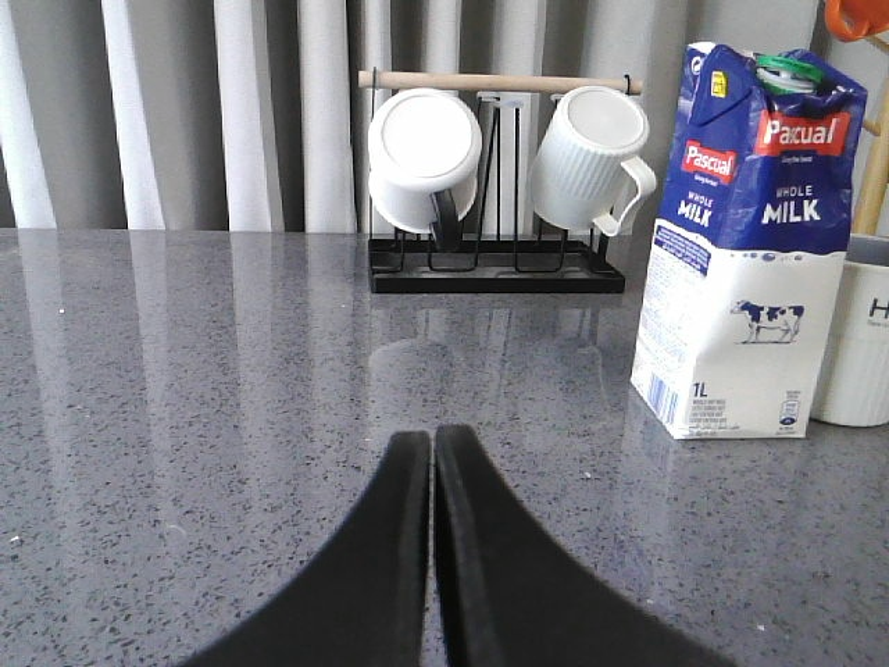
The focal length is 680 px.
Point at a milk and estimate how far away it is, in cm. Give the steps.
Location: (745, 263)
Edges: (719, 438), (780, 54)
Size in pixels = sqrt((780 - 719)^2 + (438 - 54)^2) = 389 px
Actual size ≈ 19.4 cm
Depth = focal length * actual size / size in pixels = 680 * 19.4 / 389 = 33.9 cm
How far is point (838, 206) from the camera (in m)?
0.327
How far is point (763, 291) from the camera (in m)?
0.337
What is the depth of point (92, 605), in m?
0.249
